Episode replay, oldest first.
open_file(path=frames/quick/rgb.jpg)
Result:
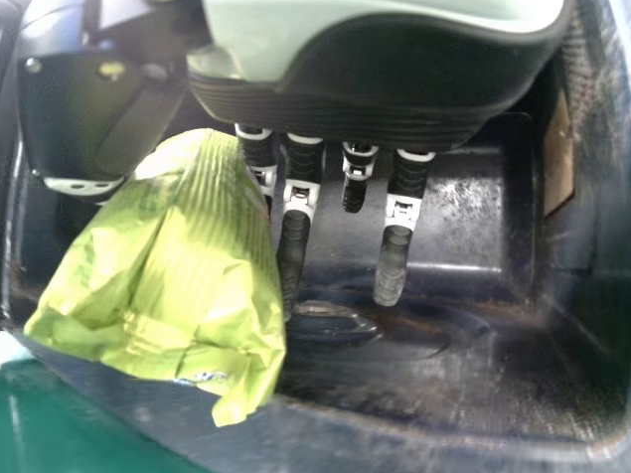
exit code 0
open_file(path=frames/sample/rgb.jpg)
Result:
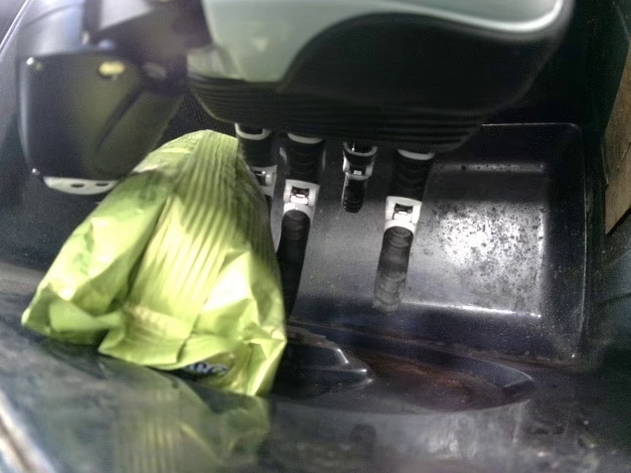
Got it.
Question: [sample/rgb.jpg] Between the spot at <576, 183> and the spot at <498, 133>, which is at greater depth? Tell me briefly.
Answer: The more distant is the spot at <498, 133>.

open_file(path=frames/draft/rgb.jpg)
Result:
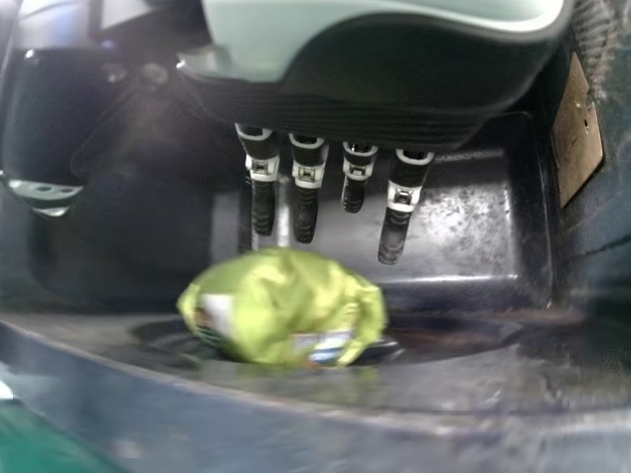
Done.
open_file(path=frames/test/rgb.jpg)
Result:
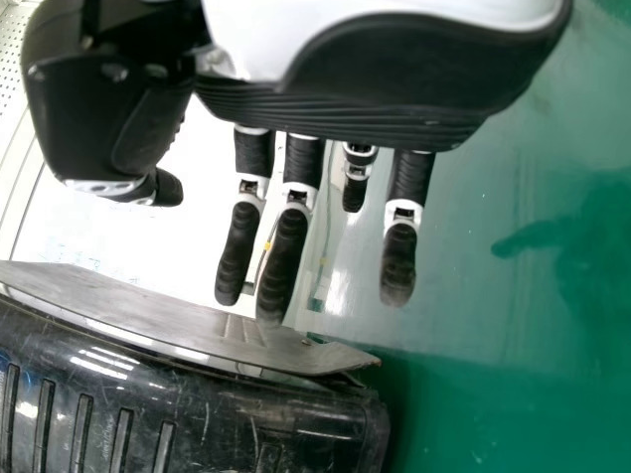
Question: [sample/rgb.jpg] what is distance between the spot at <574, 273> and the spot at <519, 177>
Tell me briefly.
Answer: The distance is about 96 mm.

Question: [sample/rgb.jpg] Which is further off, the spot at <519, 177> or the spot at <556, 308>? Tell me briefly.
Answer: The more distant is the spot at <519, 177>.

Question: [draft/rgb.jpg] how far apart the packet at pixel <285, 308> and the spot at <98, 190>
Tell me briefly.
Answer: ~205 mm

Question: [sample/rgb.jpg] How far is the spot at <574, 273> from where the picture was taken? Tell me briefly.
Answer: I'd say 231 mm.

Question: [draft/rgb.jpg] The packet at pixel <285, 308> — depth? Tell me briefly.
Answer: Approximately 129 mm.

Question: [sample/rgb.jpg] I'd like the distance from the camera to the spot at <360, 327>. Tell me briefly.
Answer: It's about 321 mm away.

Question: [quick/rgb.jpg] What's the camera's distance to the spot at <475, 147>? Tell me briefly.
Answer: 355 mm.

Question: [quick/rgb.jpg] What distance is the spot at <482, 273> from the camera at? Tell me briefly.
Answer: The depth is 347 mm.

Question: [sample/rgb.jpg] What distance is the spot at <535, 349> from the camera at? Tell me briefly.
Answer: It's 240 mm away.

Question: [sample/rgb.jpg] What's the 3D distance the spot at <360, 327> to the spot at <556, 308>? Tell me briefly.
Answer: They're about 165 mm apart.

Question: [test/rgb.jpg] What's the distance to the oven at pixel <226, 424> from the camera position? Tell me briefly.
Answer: Its depth is about 141 mm.

